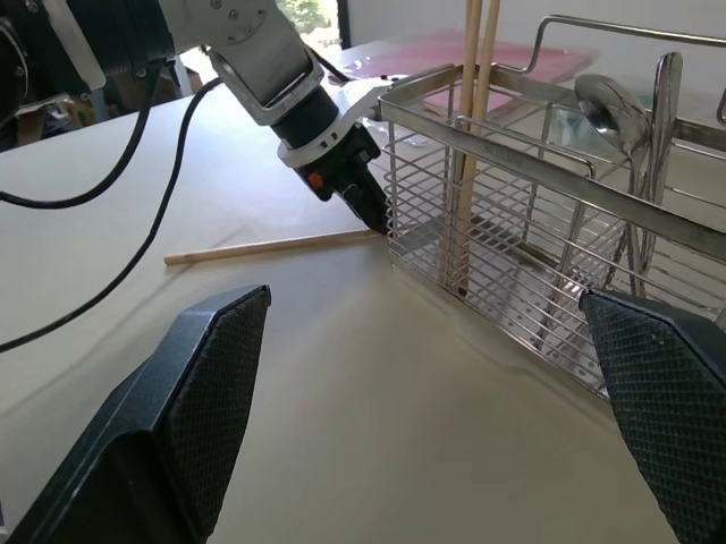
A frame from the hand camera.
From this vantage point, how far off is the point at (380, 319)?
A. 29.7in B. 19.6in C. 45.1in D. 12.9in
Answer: D
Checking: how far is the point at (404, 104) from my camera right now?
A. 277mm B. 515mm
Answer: A
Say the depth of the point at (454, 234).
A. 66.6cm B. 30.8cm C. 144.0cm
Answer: B
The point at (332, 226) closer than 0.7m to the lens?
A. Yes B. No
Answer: A
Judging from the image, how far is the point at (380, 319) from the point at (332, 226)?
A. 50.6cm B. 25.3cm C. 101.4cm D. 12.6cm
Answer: D
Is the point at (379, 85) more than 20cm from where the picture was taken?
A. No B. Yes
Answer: B
